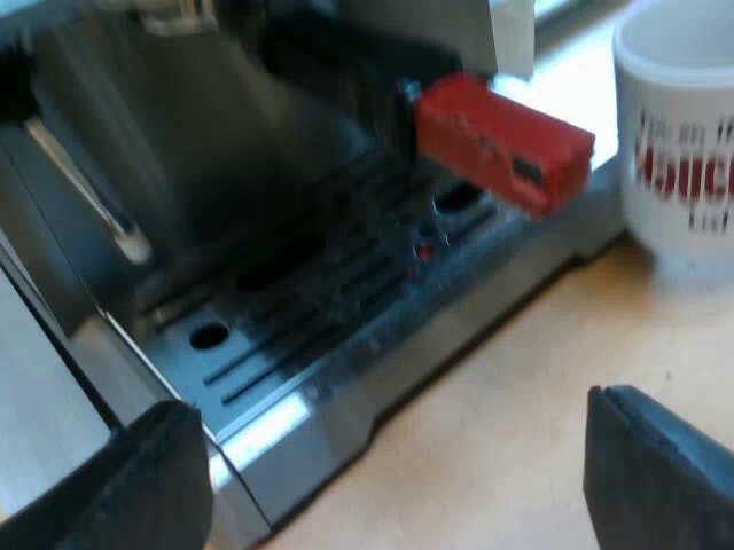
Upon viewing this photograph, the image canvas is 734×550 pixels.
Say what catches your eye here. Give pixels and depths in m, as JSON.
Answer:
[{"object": "espresso machine", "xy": [172, 172], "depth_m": 0.342}]

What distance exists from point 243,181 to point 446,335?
13.7 centimetres

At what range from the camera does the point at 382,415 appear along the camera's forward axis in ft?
1.159

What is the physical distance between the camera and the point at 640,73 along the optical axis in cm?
29.7

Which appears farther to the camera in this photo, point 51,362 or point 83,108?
point 51,362

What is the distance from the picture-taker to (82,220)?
0.327 meters

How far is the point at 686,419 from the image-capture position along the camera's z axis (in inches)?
13.01

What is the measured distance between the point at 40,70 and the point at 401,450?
22.9 centimetres

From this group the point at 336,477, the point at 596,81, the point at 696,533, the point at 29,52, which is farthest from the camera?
the point at 596,81

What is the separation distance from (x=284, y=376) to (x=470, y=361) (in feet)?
0.365

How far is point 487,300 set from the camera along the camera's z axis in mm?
354

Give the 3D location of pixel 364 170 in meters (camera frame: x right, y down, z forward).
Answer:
(-0.007, -0.073, 0.413)

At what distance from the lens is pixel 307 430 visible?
0.975ft

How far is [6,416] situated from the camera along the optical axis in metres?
0.318

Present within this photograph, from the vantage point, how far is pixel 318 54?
213 mm

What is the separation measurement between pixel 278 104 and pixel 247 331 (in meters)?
0.122

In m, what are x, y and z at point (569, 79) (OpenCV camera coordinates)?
(0.156, -0.172, 0.566)

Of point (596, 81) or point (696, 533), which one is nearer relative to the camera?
point (696, 533)
